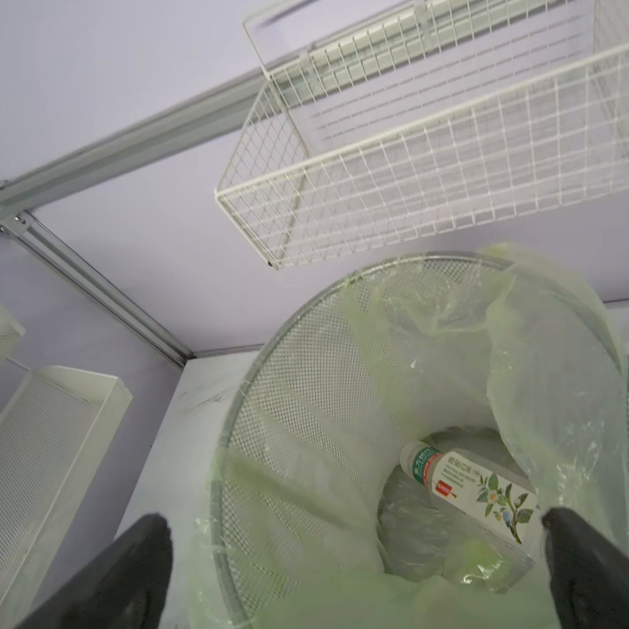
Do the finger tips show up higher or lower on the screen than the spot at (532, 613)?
higher
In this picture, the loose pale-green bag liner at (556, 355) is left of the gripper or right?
right
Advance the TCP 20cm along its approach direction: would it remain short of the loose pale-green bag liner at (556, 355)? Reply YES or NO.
NO
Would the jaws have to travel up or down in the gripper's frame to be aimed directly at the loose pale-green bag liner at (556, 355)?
down
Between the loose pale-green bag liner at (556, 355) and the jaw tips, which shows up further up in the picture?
the loose pale-green bag liner at (556, 355)
